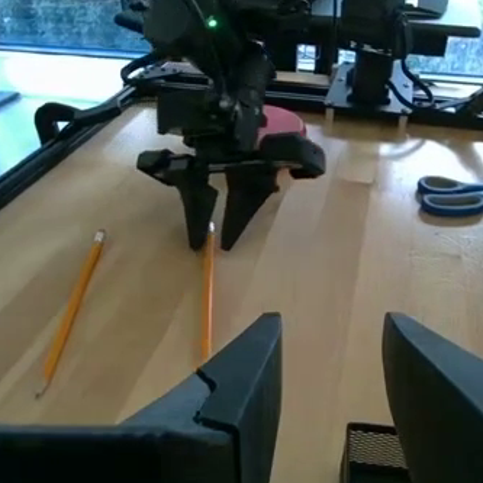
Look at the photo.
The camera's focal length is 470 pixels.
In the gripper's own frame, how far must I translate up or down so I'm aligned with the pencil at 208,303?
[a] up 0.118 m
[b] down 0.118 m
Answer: [b] down 0.118 m
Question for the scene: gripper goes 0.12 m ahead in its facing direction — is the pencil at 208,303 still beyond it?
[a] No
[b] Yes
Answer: [b] Yes
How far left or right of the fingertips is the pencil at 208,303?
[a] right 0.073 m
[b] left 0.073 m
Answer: [b] left 0.073 m
